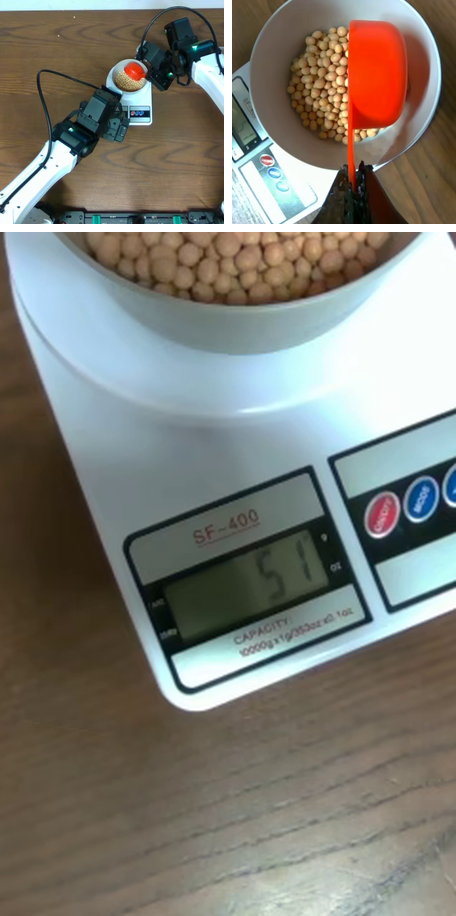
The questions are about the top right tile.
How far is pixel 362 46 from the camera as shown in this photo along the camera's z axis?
0.100 metres

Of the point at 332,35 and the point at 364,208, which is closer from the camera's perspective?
the point at 364,208

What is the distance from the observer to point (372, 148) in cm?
15.2

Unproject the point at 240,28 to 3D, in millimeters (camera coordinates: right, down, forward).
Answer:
(-112, -90, 226)

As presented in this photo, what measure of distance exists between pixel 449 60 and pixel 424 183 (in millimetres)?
122

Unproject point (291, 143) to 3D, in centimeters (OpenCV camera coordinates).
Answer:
(-3.4, 2.1, 14.0)

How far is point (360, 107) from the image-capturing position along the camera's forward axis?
99mm

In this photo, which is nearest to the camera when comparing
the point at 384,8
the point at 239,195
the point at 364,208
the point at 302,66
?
the point at 364,208

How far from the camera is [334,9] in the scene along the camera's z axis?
148mm

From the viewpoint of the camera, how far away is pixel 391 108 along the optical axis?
101 millimetres

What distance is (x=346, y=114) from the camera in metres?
0.161

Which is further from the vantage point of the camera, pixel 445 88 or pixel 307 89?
pixel 445 88

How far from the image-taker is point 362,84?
0.098m

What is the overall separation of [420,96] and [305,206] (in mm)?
142

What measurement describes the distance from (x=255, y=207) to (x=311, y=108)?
0.439ft

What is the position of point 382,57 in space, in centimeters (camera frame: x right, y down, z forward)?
(1.8, -2.6, 10.0)

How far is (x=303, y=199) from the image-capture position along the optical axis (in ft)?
0.636

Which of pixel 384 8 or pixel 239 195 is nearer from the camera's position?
pixel 384 8

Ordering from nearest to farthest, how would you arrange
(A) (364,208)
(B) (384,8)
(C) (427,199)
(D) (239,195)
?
(A) (364,208) → (B) (384,8) → (C) (427,199) → (D) (239,195)

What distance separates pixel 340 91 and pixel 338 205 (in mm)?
103

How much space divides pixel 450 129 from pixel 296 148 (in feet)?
0.478

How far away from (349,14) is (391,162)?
0.138 metres

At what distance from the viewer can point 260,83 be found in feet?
0.459
